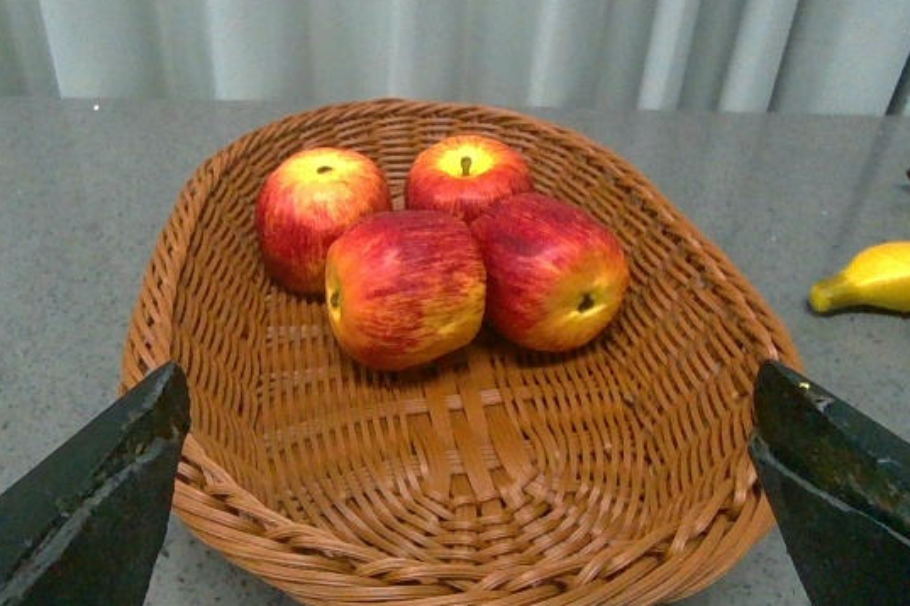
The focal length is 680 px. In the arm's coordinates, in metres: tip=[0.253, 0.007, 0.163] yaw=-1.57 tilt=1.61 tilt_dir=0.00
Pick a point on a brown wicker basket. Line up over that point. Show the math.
Brown wicker basket: at (495, 484)
Spot straight below the gripper: below the picture
Offset right in the picture ≈ 0.032 m
Offset up in the picture ≈ 0.098 m
Picture right, in the arm's axes = (cos(yaw), sin(yaw)) = (cos(-1.57), sin(-1.57)) = (0.001, -1.000)
Picture up, in the arm's axes = (-sin(yaw), cos(yaw)) = (1.000, 0.001)
Move = offset right × picture right + offset up × picture up = 0.032 × (0.001, -1.000) + 0.098 × (1.000, 0.001) = (0.098, -0.032) m
Goal = tip + move = (0.253, 0.007) + (0.098, -0.032) = (0.351, -0.025) m
Distance to move = √(0.098² + (-0.032)²) = 0.103 m
Lined up before moving (within 0.02 m)? 0.103 ≥ 0.02, so no
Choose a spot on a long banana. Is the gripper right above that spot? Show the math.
Long banana: at (895, 276)
Spot straight below the gripper: below the picture
Offset right in the picture ≈ 0.262 m
Offset up in the picture ≈ 0.225 m
Picture right, in the arm's axes = (cos(yaw), sin(yaw)) = (cos(-1.57), sin(-1.57)) = (0.001, -1.000)
Picture up, in the arm's axes = (-sin(yaw), cos(yaw)) = (1.000, 0.001)
Move = offset right × picture right + offset up × picture up = 0.262 × (0.001, -1.000) + 0.225 × (1.000, 0.001) = (0.225, -0.262) m
Goal = tip + move = (0.253, 0.007) + (0.225, -0.262) = (0.478, -0.255) m
Distance to move = √(0.225² + (-0.262)²) = 0.345 m
Lined up (within 0.02 m)? 0.345 ≥ 0.02, so no
